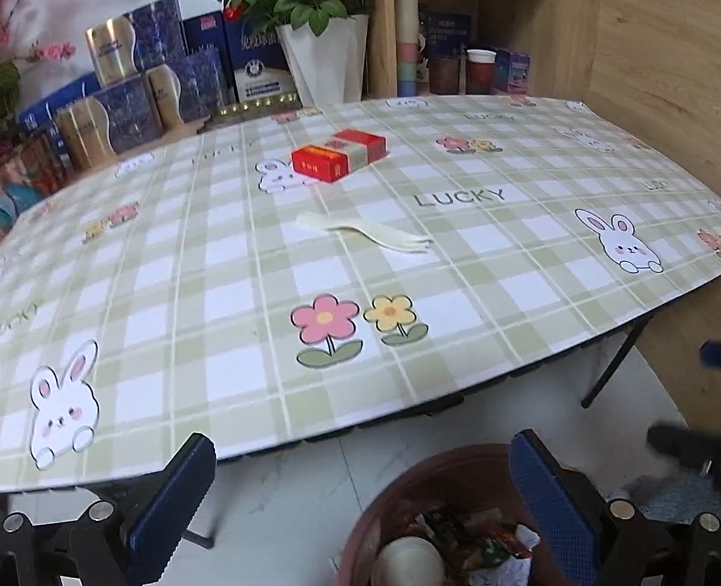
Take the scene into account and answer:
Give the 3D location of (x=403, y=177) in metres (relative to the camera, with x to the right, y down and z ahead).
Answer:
(0.042, -0.117, 0.353)

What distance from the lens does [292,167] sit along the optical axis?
37.0 cm

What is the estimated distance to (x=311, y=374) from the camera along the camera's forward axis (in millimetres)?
194

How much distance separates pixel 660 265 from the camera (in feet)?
0.829

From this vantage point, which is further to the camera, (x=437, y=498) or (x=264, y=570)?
(x=264, y=570)

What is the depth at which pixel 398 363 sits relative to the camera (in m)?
0.196

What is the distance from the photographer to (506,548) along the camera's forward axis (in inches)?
11.96

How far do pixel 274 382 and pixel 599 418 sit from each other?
760 millimetres

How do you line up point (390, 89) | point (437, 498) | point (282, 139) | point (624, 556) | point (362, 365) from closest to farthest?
point (624, 556) < point (362, 365) < point (437, 498) < point (282, 139) < point (390, 89)

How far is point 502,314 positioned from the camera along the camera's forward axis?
0.713 ft

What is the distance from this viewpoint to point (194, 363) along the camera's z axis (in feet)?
0.664

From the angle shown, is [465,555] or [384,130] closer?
[465,555]

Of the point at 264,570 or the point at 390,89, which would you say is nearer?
the point at 264,570

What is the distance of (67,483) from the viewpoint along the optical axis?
14.1 cm

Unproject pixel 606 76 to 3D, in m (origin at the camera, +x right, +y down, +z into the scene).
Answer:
(0.588, -0.545, 0.618)

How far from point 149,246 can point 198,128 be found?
0.501m

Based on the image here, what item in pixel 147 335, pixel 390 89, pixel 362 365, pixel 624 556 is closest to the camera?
pixel 624 556

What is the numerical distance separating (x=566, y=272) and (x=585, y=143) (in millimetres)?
374

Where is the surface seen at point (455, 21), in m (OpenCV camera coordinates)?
(0.257, -0.754, 0.773)

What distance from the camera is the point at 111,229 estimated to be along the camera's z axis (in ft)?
1.105

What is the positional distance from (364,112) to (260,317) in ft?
1.411

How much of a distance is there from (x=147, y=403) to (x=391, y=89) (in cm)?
66.3

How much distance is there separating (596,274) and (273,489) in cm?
62.0
